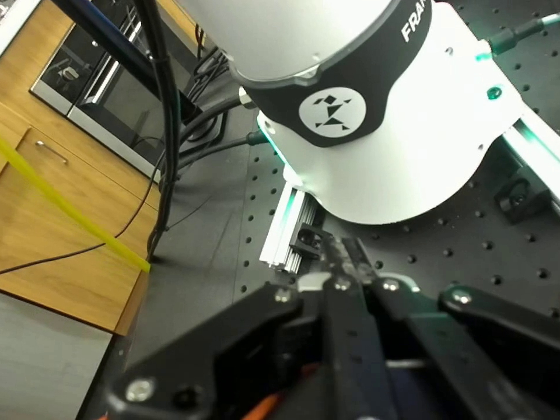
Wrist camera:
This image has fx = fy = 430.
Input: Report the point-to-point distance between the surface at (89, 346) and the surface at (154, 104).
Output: 91cm
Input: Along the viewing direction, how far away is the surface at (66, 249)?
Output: 135cm
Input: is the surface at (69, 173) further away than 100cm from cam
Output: Yes
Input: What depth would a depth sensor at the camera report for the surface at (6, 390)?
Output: 119cm
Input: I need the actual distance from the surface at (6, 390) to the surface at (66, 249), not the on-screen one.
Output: 43cm
